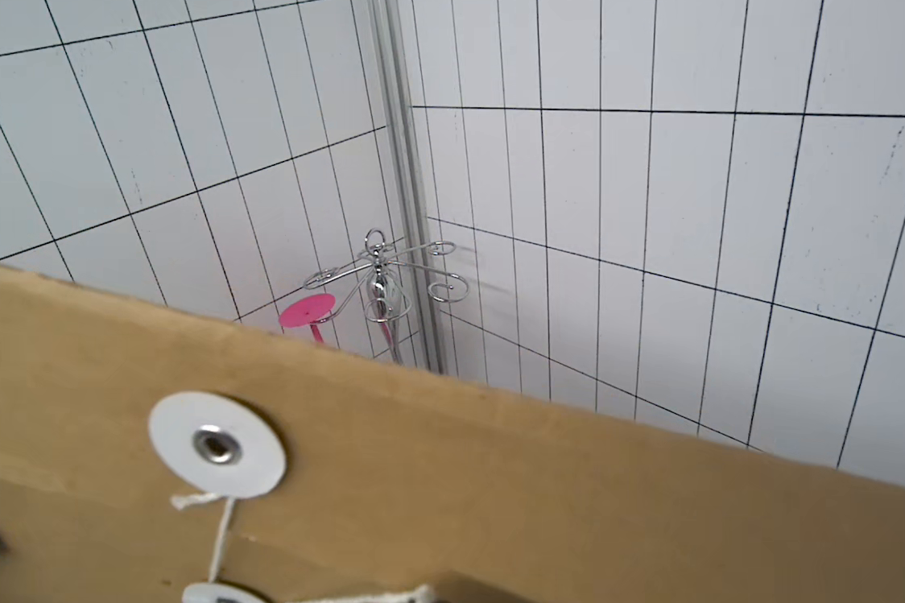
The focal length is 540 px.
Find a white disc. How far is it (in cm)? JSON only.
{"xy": [221, 448], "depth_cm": 9.9}
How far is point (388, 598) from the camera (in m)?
0.112
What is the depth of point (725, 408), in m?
0.576
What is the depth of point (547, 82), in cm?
60.2
